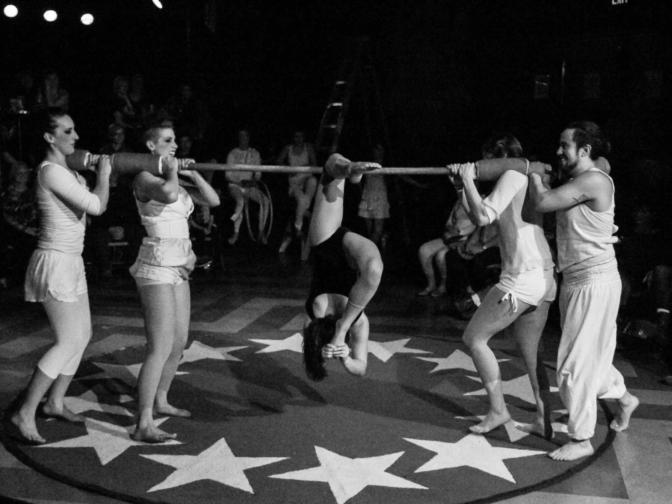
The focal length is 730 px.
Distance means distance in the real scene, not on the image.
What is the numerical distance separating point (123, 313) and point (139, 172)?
10.2 ft

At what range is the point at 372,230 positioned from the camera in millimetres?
9907

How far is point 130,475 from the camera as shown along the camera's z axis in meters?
3.15

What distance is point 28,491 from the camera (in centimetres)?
300

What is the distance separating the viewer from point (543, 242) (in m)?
3.60

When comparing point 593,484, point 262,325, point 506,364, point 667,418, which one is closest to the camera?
point 593,484

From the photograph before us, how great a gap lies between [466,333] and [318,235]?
34.3 inches

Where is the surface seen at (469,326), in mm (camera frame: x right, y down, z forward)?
(655, 365, 3607)

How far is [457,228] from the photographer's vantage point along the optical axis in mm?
6819

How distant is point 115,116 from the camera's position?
9282mm

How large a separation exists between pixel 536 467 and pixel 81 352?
226 centimetres

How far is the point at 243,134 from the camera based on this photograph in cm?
970

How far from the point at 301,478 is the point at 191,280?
502 centimetres

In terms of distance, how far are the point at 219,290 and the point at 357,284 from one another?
4.12 metres

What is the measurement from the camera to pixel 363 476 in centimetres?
315

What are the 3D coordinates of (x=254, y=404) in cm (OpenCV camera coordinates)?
(-46, 85, 410)

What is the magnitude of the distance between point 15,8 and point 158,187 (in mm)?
8088

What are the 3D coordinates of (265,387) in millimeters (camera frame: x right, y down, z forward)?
(-423, 813, 4405)

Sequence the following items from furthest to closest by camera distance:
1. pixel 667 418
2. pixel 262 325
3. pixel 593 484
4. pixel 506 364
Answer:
1. pixel 262 325
2. pixel 506 364
3. pixel 667 418
4. pixel 593 484

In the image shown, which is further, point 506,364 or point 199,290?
point 199,290

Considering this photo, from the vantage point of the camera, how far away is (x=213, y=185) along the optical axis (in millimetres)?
10543

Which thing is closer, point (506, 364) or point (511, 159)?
point (511, 159)

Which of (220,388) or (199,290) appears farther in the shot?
(199,290)
